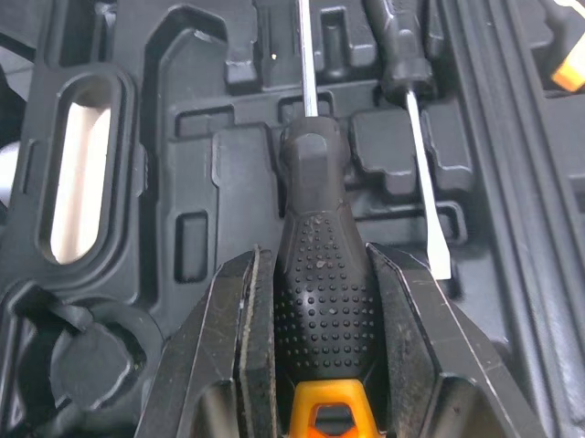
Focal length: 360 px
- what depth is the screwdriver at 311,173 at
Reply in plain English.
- In this image, the depth of the screwdriver at 311,173 is roughly 8.6 centimetres.
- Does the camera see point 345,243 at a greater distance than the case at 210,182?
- No.
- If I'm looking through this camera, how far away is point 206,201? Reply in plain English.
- Along the camera's viewing axis, point 206,201 is 15.3 centimetres out.
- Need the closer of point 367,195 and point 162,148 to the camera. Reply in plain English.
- Weighing point 367,195 against point 162,148 for camera distance, the nearer is point 367,195.
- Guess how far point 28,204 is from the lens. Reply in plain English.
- Along the camera's viewing axis, point 28,204 is 14.7 centimetres out.
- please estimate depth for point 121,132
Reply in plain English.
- The estimated depth of point 121,132 from the camera is 15.0 centimetres.
